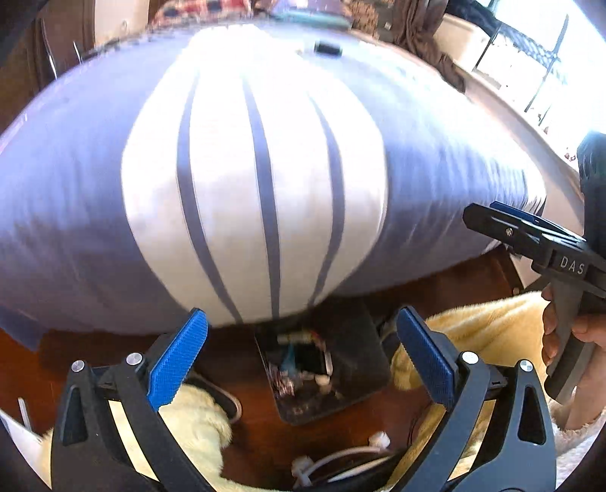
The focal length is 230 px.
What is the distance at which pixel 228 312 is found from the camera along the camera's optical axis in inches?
10.57

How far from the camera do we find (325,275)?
0.252 metres

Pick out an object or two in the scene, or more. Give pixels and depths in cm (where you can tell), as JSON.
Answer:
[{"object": "dark wooden floor", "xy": [241, 378], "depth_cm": 46.5}, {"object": "bed", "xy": [76, 212]}, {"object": "window", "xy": [548, 56]}]

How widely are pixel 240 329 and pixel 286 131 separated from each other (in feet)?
1.599

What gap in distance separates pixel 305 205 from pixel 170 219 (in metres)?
0.096

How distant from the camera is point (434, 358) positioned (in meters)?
0.068

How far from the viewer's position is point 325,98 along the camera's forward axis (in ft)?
0.604

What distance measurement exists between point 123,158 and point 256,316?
25.7 centimetres

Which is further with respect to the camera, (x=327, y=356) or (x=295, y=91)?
(x=327, y=356)

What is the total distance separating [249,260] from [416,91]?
382 mm

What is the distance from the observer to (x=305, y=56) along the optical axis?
0.983ft

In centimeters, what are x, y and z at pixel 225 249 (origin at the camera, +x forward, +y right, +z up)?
(16.6, -5.8, -0.4)

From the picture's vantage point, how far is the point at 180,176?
0.132 metres

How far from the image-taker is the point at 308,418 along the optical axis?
0.904ft

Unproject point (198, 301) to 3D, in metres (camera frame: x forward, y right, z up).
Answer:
(0.214, -0.106, -0.058)

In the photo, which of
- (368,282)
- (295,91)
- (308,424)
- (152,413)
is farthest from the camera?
(308,424)

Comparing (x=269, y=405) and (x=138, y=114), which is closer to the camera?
(x=138, y=114)

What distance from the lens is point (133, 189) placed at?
123 millimetres
